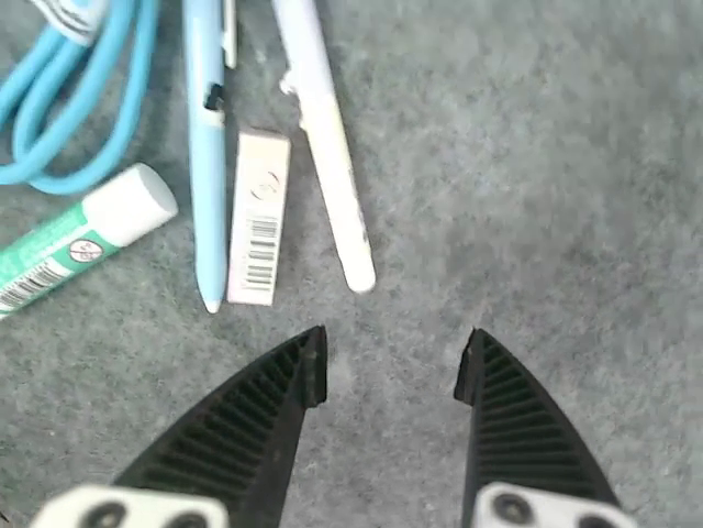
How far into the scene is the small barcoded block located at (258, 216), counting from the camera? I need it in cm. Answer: 16.8 centimeters
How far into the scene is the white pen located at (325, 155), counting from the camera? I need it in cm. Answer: 16.8 centimeters
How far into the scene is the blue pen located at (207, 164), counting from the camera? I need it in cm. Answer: 16.6 centimeters
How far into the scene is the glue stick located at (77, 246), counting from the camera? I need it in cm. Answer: 16.0 centimeters
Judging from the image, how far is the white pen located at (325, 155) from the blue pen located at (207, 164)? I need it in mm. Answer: 40 millimeters
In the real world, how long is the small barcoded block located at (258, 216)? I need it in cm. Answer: 6.0 centimeters
